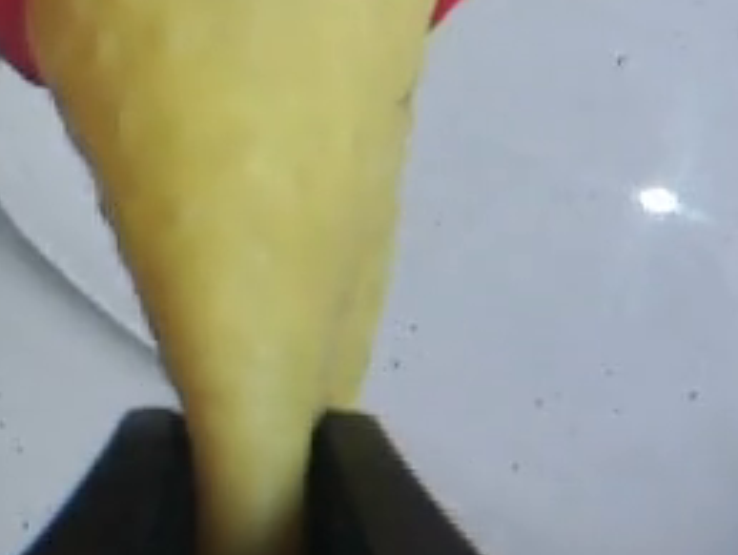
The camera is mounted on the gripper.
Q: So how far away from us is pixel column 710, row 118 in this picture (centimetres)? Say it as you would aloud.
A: Forty-one centimetres
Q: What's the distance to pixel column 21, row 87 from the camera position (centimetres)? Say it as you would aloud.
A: Thirty-five centimetres
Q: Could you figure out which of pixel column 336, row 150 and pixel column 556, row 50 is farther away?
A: Pixel column 556, row 50
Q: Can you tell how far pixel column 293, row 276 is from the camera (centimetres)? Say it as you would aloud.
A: Twelve centimetres
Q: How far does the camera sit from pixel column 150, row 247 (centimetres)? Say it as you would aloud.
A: Twelve centimetres
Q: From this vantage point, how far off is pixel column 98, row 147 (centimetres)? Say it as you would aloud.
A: Twelve centimetres
